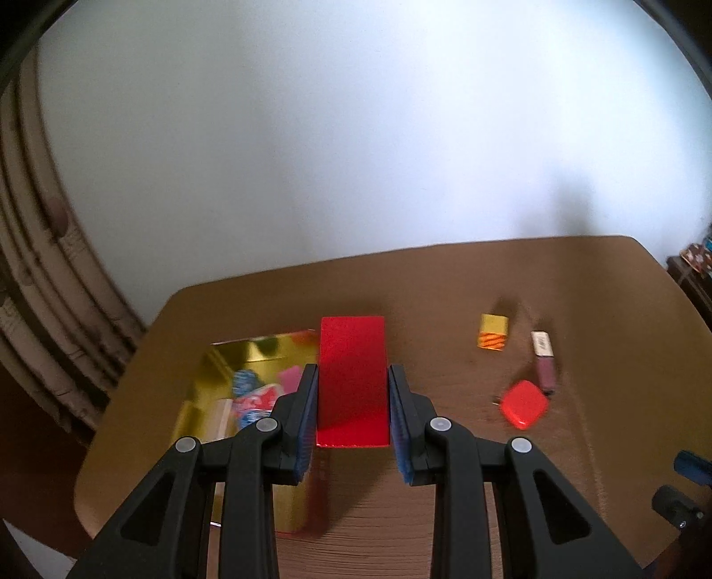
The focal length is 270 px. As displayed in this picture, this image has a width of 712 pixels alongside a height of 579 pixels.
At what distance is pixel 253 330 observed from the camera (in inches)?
16.87

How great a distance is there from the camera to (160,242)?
52.7cm

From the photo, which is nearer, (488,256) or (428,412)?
(428,412)

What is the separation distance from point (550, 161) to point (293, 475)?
53.1 centimetres

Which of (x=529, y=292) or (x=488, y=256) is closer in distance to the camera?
(x=529, y=292)

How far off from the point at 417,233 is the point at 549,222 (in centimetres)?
27.1

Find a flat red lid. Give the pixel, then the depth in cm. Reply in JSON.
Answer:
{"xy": [352, 382], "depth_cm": 10.9}

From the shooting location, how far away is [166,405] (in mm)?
333

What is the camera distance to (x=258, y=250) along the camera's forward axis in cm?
53.2

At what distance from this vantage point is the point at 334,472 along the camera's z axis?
237 millimetres

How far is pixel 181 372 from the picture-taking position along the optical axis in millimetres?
384

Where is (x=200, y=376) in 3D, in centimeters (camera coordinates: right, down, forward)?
(-20.8, 10.2, 32.0)

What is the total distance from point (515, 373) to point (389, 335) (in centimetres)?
17.2

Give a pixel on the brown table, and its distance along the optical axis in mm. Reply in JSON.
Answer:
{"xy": [393, 519], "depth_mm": 187}

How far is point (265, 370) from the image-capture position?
344 millimetres

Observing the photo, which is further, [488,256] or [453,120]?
[488,256]

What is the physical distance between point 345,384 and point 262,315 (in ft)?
1.240

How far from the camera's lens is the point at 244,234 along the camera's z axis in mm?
508

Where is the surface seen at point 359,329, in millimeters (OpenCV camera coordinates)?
(2, 13, 120)
